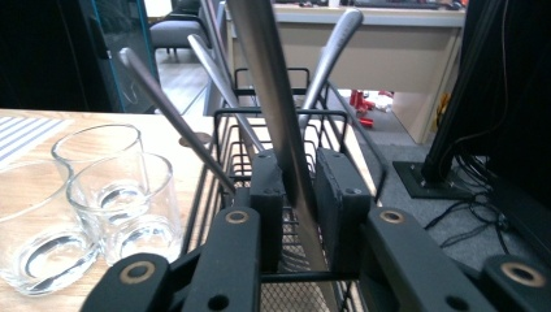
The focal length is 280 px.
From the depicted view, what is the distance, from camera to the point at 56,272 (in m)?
0.23

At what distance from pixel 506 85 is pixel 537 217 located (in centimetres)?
49.9

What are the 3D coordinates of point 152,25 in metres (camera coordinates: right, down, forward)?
(-1.268, -1.359, 2.924)

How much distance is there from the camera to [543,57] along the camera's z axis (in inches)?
37.39

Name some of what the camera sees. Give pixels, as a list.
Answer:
- flat steel utensil handle (273,111)

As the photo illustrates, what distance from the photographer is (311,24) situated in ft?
4.75

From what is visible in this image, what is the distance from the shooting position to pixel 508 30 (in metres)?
0.98

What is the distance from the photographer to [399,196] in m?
1.34

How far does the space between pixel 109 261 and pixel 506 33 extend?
1.32 meters

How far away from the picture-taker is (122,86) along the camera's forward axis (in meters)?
1.59

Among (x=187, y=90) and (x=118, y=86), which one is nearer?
(x=118, y=86)

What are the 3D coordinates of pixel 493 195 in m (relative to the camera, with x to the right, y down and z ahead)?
(0.954, 0.174, 1.222)

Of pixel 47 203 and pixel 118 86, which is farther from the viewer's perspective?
pixel 118 86

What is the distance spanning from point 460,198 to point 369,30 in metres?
0.93

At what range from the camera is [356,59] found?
5.025 feet

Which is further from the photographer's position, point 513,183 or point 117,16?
point 117,16

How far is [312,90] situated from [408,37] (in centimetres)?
150.4

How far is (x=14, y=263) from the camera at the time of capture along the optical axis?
0.685 feet
